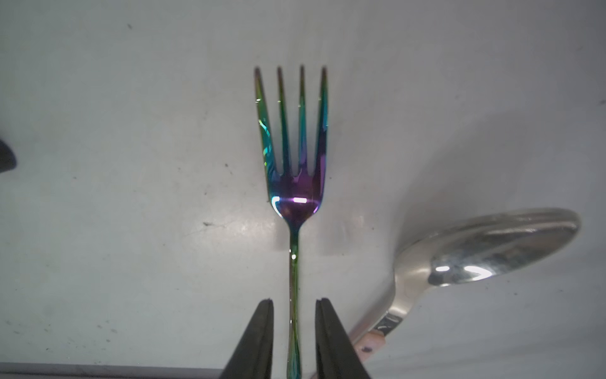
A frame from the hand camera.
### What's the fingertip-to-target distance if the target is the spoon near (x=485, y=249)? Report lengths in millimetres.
84

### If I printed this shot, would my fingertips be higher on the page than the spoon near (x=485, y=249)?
no

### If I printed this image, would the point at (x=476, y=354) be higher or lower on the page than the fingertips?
lower

